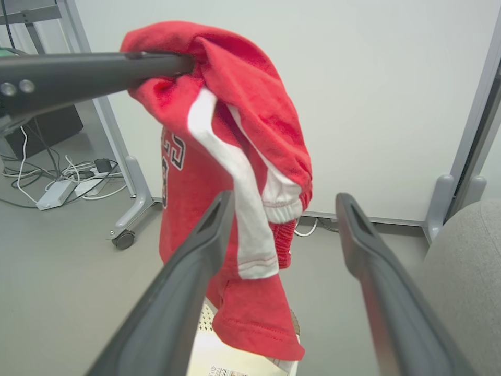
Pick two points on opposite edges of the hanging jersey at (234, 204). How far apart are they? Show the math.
Physical size ≈ 19.4 cm
Endpoints: (200, 24), (264, 355)
Size in pixels = √((264 - 200)² + (355 - 24)²) = 337 px
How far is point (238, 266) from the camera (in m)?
0.143
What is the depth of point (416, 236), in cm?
81.1
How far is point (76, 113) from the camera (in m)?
1.842
